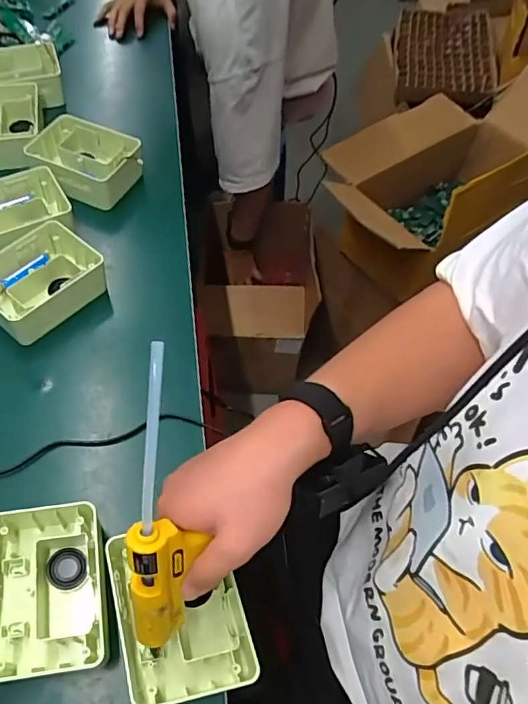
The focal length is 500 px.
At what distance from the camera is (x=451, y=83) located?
1.843m

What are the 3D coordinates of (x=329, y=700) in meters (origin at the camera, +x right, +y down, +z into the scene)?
(0.066, 0.377, 0.498)

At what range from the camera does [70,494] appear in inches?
18.43

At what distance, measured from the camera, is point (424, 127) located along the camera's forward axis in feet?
4.418

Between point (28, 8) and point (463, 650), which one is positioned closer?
point (463, 650)

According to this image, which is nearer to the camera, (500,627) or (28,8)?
(500,627)

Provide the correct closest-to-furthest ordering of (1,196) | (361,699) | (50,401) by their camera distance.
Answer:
1. (361,699)
2. (50,401)
3. (1,196)

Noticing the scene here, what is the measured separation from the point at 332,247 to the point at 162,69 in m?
0.563

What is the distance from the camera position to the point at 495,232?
45.0cm

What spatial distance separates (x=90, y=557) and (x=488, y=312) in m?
0.389

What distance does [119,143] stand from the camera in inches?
30.15

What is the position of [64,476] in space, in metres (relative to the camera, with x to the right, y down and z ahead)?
(-0.213, 0.134, 0.480)

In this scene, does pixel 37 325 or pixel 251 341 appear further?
pixel 251 341

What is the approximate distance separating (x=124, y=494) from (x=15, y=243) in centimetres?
35.5

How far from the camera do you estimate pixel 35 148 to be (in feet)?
2.409

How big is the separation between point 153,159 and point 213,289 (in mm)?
442

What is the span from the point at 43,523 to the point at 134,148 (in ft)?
1.773

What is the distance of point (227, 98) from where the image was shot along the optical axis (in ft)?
3.135

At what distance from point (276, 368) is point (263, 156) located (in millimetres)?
470

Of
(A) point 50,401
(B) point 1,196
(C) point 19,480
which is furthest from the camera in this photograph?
(B) point 1,196

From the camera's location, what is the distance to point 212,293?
1246 mm

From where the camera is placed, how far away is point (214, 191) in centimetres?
147.3

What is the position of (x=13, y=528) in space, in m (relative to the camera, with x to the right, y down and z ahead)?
(-0.248, 0.175, 0.433)
